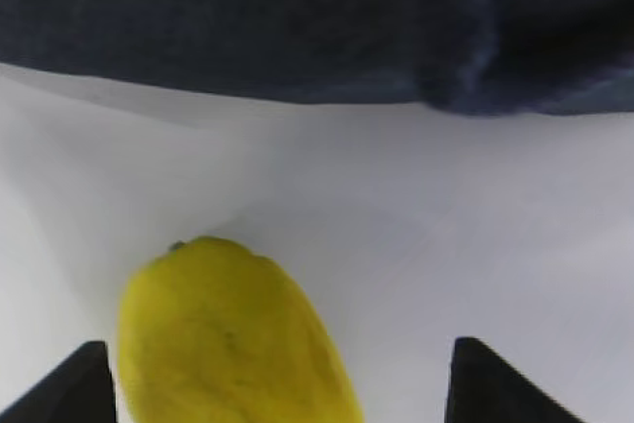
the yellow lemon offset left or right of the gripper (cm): left by 0.7
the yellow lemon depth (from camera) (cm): 12.5
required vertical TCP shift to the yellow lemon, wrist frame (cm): down by 0.6
